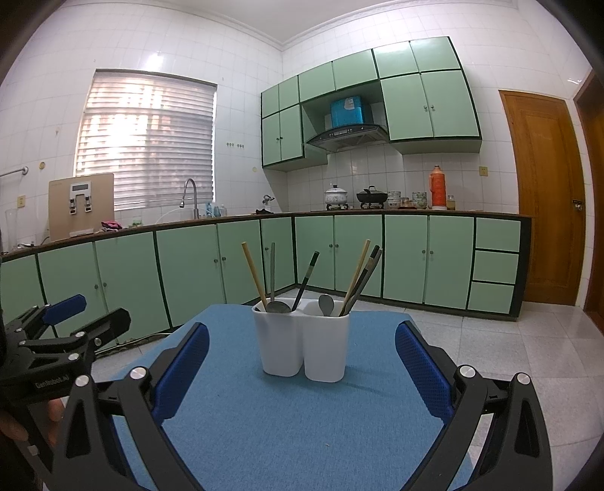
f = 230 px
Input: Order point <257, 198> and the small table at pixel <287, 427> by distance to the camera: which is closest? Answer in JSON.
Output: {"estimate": "small table at pixel <287, 427>"}
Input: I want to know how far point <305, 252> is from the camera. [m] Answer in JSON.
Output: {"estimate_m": 2.32}
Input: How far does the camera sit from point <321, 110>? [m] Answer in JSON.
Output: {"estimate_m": 2.30}
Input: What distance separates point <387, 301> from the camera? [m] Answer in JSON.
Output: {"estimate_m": 1.85}
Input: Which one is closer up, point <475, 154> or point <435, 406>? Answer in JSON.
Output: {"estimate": "point <435, 406>"}
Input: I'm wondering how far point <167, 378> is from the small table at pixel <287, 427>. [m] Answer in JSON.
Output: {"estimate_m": 0.25}
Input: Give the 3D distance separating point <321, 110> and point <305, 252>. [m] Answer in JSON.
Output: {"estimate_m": 1.66}
